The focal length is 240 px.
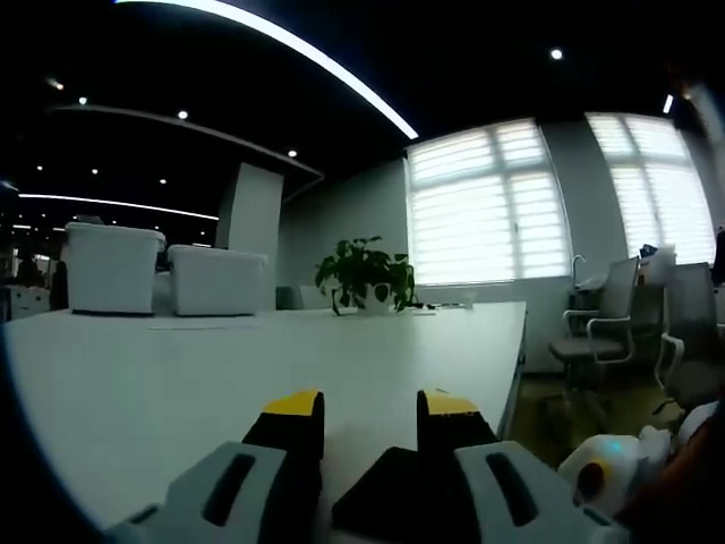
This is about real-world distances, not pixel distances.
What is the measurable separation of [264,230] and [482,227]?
274.3 centimetres

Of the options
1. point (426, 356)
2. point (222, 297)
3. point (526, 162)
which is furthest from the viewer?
point (526, 162)

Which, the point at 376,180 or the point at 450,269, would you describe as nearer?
the point at 450,269

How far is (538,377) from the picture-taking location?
1749 millimetres

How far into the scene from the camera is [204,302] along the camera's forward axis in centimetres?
70.1

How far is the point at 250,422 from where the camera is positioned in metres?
0.126

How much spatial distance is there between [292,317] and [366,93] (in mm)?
2031

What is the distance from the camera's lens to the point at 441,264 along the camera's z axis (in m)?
2.541

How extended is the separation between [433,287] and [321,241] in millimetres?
1950

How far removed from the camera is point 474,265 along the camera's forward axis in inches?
91.23

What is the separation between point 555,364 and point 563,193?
1.680m

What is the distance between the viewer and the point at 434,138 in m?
2.645

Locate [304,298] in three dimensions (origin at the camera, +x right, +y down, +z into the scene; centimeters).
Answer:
(-42.5, 14.3, 149.4)

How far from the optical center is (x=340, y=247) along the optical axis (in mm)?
1043

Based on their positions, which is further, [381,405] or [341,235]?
[341,235]

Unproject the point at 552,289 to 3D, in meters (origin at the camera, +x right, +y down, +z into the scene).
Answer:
(1.706, 0.124, 1.772)

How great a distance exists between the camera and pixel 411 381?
0.218 meters
